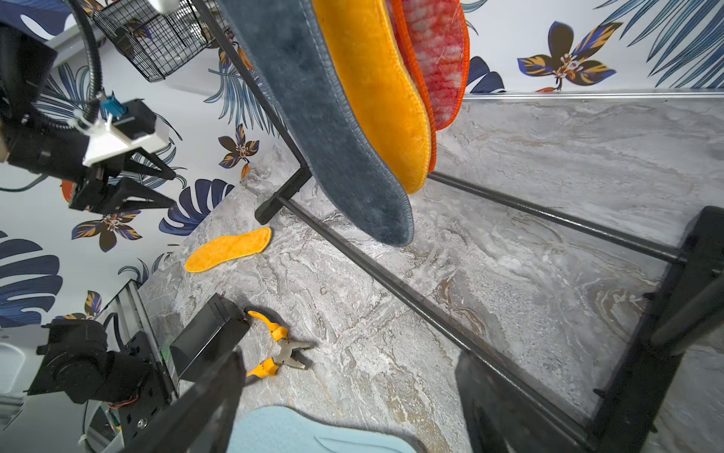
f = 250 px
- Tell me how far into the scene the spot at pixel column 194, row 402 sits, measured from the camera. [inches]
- The depth is 2.7 in.
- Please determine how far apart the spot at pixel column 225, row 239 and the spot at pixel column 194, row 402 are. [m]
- My estimate is 0.571 m.
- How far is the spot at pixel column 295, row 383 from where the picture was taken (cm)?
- Close to 33.4 cm.
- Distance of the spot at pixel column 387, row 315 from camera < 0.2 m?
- No.
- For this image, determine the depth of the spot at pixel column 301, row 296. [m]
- Roughly 0.411 m.
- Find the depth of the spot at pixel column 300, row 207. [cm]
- It's roughly 54.7 cm from the lens.
